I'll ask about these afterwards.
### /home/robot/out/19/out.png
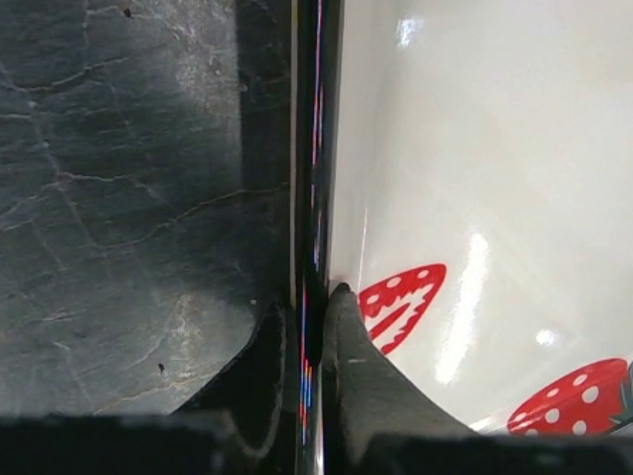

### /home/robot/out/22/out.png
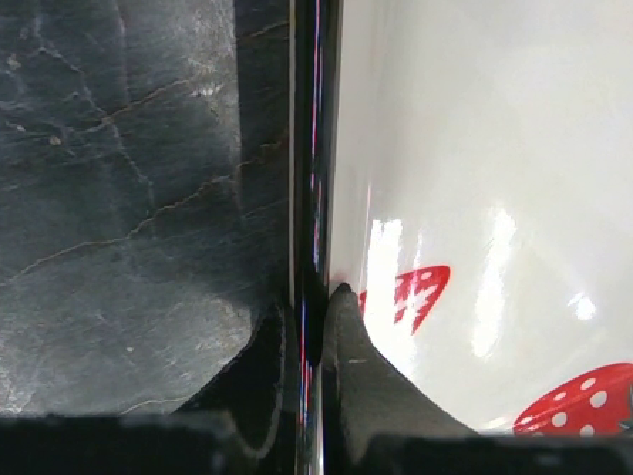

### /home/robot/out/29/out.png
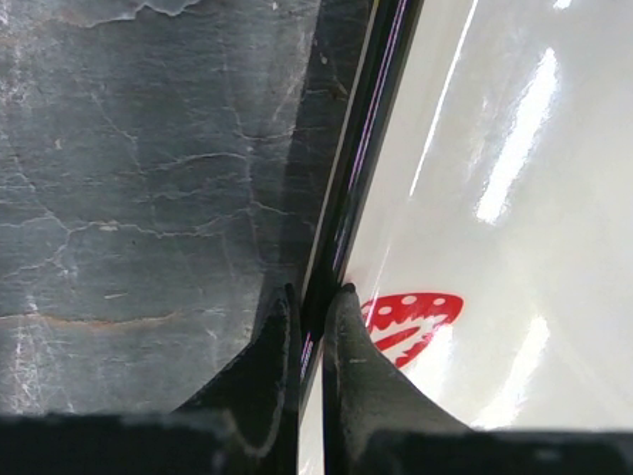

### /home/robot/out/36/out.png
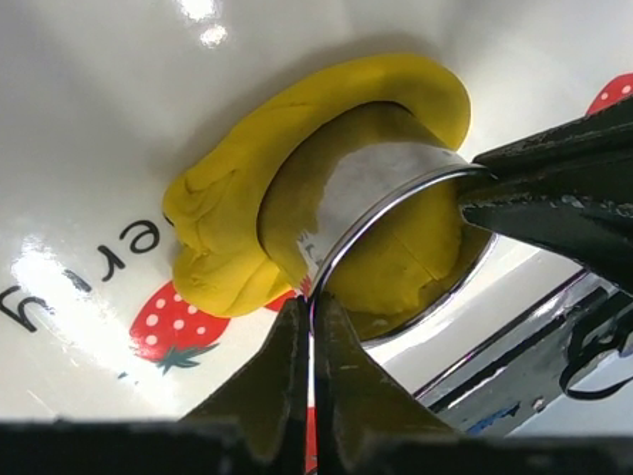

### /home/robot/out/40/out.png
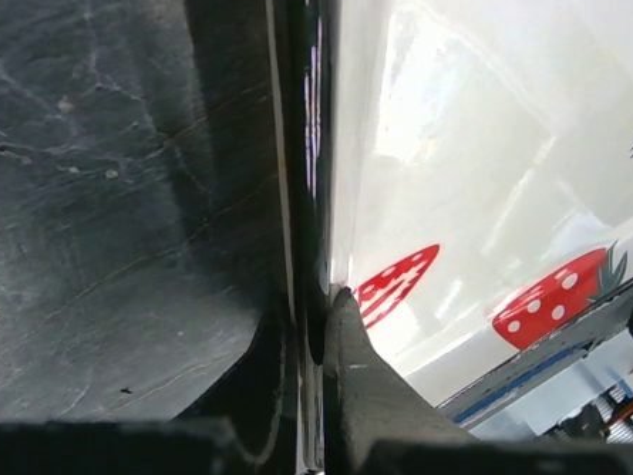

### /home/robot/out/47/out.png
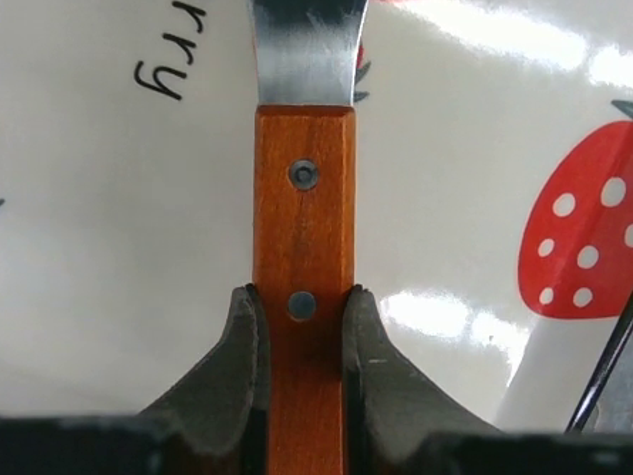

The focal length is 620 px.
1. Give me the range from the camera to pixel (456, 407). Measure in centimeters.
8.2
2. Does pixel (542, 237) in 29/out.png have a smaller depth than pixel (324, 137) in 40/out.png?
No
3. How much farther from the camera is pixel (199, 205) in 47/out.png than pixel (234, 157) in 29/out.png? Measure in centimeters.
6.3
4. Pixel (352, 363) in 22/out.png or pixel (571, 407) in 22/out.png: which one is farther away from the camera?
pixel (571, 407) in 22/out.png
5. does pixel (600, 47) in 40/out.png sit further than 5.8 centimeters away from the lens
Yes
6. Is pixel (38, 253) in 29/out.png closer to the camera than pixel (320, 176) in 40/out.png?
No
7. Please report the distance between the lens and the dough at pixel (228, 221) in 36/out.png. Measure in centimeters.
14.9
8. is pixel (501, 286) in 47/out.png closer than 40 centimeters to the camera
Yes
